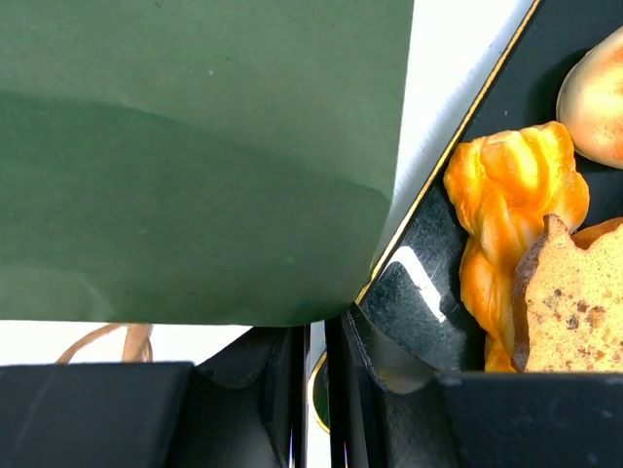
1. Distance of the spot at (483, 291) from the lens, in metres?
0.207 m
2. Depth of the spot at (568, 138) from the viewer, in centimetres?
20.0 cm
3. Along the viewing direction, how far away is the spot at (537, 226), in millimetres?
197 mm
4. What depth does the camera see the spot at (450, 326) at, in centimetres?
22.8 cm
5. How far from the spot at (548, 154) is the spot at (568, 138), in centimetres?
1.3 cm
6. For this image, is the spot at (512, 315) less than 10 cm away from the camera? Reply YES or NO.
NO
